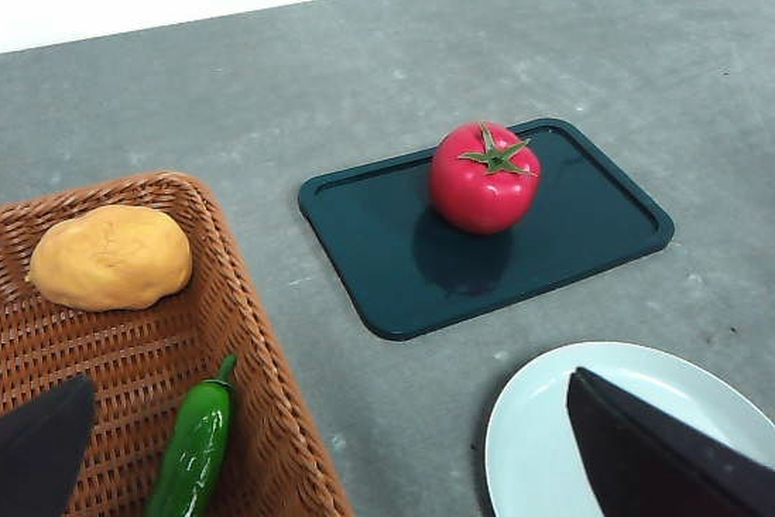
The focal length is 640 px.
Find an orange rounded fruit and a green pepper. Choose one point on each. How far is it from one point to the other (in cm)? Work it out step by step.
Orange rounded fruit: pixel (110, 256), depth: about 38.4 cm
Green pepper: pixel (191, 468), depth: about 32.8 cm
Offset in the image plane: about 12.2 cm
Depth offset = 38.4 - 32.8 = 5.6 cm
Distance = sqrt(offset in the image plane^2 + depth offset^2) = sqrt(12.2^2 + 5.6^2) = 13.4 cm
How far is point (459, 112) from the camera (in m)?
0.626
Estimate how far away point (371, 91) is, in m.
0.641
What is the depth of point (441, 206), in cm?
50.0
